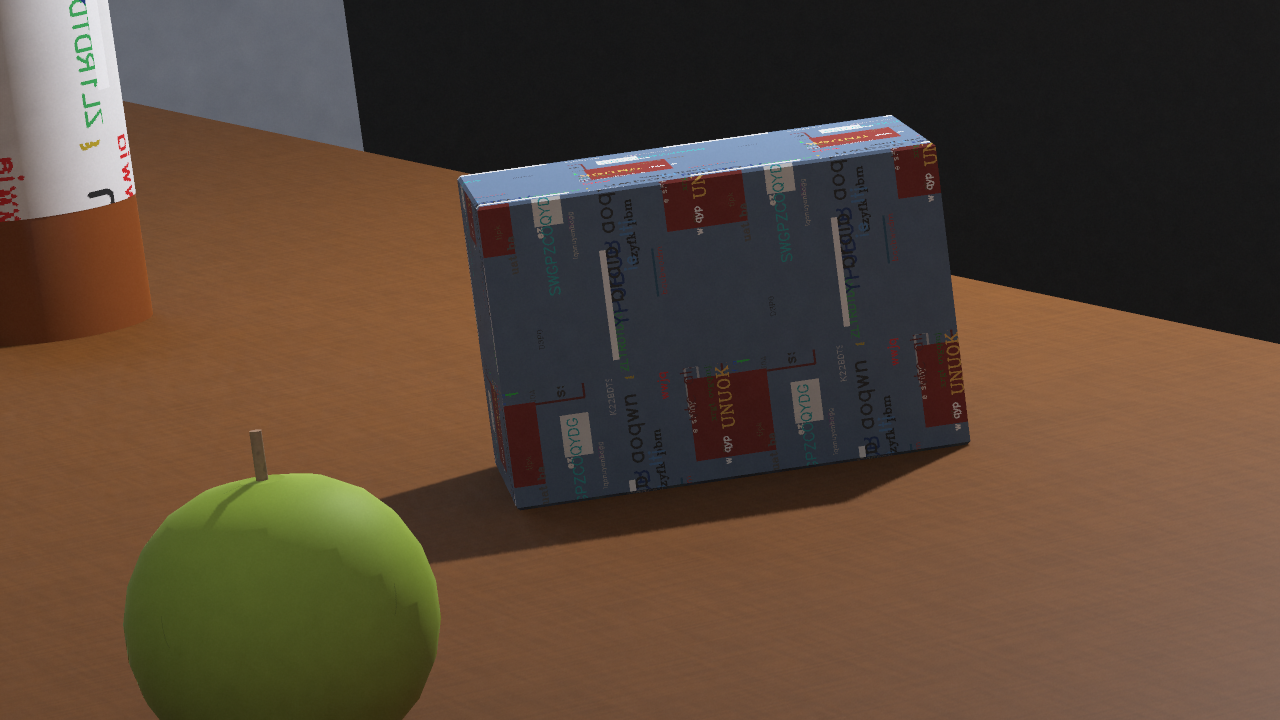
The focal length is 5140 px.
Tell me if the box at pixel 714,310 is nearer to the camera than 2m. (yes/no) Yes
How far into the scene is the spot at pixel 1259,501, counting from the camera in metres? Answer in a sentence. Its depth is about 1.17m.
Measured from the camera, is the spot at pixel 298,476 farther than the spot at pixel 713,279? (yes/no) No
How far is it from the spot at pixel 1121,184 over to the spot at pixel 1272,57 in metres? Tell me briefly. Straight line: 0.13m.
What's the distance from my viewpoint to the spot at pixel 227,563 in metres? Tell me briefly. Roughly 1.01m.
Which of the spot at pixel 1018,688 and the spot at pixel 1272,57 is at the greater distance from the camera? Answer in a sentence. The spot at pixel 1272,57 is further.
From this vantage point, how far off is the spot at pixel 1121,184 in metres? Tell me briefly. Looks like 1.92m.
Report the point-to-point distance between the spot at pixel 1018,688 and the box at pixel 714,310. [metres] Answer in a sentence. I get 0.26m.
